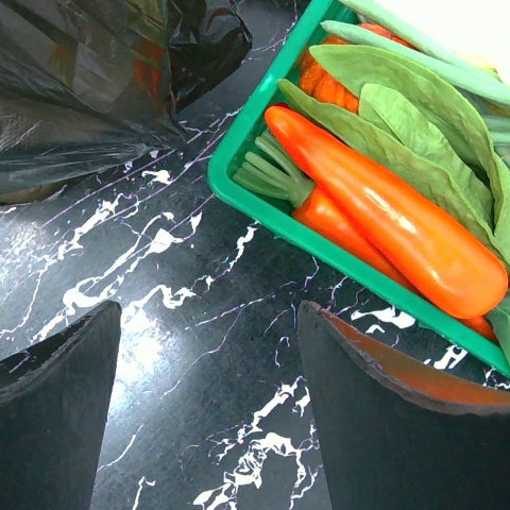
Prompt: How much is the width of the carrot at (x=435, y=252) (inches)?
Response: 1.5in

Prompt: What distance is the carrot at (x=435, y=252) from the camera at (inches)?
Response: 9.3in

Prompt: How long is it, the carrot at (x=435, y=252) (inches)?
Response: 6.8in

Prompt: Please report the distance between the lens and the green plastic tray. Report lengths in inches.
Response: 9.8in

